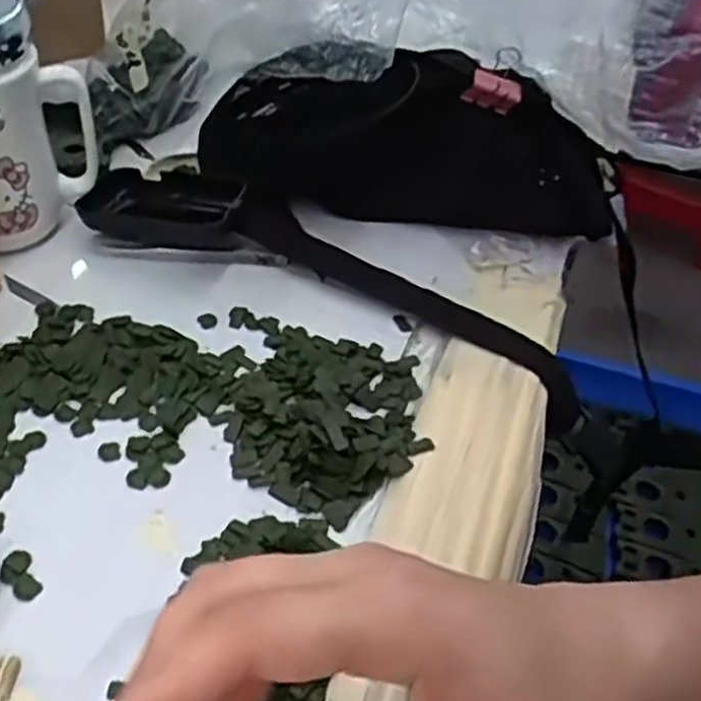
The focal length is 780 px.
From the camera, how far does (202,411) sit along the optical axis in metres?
0.408

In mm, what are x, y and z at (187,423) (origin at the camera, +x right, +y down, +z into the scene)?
(-86, 38, 401)

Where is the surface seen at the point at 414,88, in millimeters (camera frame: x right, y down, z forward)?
(37, -159, 487)

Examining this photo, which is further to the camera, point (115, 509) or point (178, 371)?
point (178, 371)

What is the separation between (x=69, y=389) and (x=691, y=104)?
1.399 ft

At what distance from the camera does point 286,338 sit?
1.480 feet

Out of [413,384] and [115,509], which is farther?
[413,384]

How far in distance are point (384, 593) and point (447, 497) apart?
0.645ft

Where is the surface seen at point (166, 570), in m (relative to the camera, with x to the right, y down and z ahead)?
(-0.082, 0.098, 0.340)

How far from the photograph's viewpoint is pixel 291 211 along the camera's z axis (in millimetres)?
533

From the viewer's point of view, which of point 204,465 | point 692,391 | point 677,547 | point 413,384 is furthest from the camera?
point 692,391

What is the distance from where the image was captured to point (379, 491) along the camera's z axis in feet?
1.253

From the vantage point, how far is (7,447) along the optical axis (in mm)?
374

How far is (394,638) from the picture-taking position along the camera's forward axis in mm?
194

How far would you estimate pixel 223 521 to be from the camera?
0.362 m

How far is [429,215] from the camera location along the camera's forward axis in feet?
1.804

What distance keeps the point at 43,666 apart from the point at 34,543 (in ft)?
0.188

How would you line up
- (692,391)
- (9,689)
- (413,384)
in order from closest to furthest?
(9,689) < (413,384) < (692,391)

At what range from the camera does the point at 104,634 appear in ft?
1.043

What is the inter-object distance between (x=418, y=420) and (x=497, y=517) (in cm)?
6.3

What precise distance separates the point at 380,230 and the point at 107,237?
7.18 inches

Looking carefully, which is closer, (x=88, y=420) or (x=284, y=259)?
(x=88, y=420)

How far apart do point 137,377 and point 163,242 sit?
0.115m
